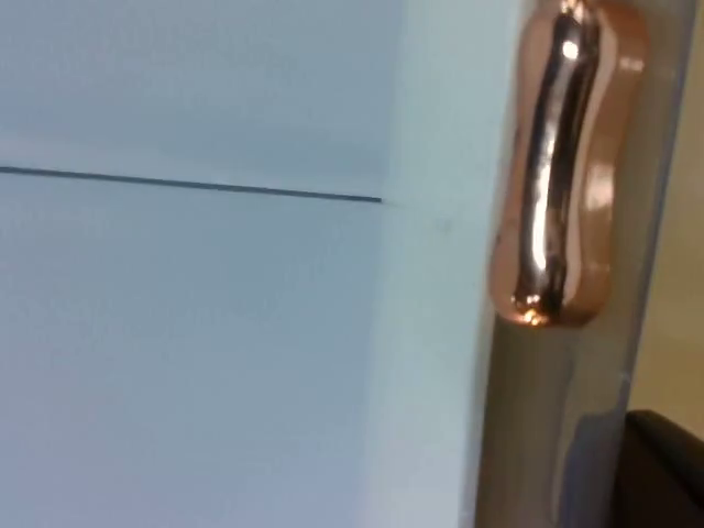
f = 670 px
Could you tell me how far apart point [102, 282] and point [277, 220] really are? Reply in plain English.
10.3 cm
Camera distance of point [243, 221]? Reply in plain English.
Roughly 39.1 cm.
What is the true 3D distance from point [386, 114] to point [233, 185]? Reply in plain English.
About 10.2 cm apart.
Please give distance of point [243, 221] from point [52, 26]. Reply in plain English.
Estimated: 13.6 cm.
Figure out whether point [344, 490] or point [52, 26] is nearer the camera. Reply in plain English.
Closer: point [52, 26]
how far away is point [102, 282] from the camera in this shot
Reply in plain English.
The camera is 36.8 cm from point [102, 282].
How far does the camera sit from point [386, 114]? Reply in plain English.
Roughly 40.7 cm from the viewpoint.
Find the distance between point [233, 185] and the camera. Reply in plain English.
It's about 38.1 cm away.
